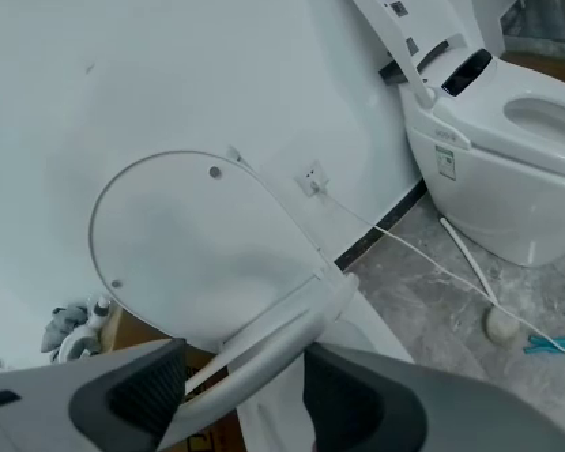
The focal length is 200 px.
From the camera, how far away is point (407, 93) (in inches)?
20.17

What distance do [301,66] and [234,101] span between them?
199 mm

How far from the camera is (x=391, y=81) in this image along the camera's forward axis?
537 mm

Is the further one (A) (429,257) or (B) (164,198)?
(A) (429,257)

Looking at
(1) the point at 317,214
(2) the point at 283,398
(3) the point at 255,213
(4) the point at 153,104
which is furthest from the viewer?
(1) the point at 317,214

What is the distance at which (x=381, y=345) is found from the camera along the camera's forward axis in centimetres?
30.0

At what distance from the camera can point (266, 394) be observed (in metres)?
0.404

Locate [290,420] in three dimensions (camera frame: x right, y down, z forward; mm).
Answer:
(42, 452, 372)

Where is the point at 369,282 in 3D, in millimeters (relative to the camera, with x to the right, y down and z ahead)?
(345, 215, 781)

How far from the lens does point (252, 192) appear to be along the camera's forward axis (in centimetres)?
30.6

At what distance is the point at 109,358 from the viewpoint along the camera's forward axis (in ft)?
0.160

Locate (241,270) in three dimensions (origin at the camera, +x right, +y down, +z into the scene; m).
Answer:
(-0.073, 0.081, 0.361)

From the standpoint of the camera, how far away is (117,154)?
1.226ft

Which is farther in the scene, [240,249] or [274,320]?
[274,320]

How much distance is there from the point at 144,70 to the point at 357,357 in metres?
0.568

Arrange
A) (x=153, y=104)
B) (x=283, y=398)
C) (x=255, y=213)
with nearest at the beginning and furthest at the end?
(x=255, y=213) < (x=153, y=104) < (x=283, y=398)

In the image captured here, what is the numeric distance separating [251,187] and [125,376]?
0.281 metres

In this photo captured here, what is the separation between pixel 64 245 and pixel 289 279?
0.637 m

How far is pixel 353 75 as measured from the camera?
1.718 feet

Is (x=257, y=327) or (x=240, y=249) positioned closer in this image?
(x=240, y=249)

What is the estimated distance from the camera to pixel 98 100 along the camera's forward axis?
30.5cm

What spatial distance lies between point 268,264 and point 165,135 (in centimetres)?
37.7

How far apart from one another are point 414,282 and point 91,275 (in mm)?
1090
